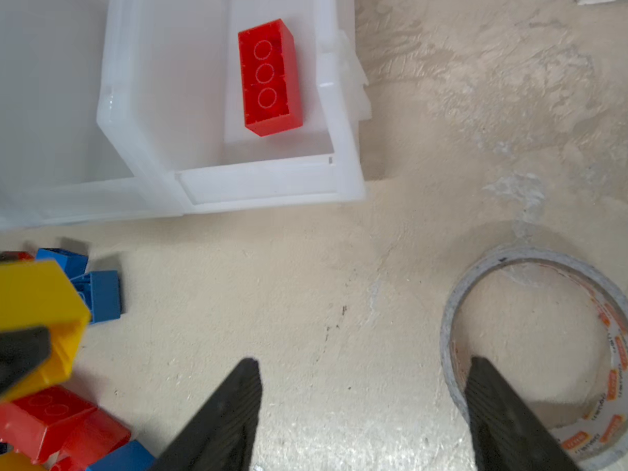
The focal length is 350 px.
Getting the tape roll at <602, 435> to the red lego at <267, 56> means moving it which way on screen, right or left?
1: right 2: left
2

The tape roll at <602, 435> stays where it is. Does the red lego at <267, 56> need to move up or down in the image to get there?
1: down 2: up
1

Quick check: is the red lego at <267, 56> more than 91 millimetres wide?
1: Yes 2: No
2

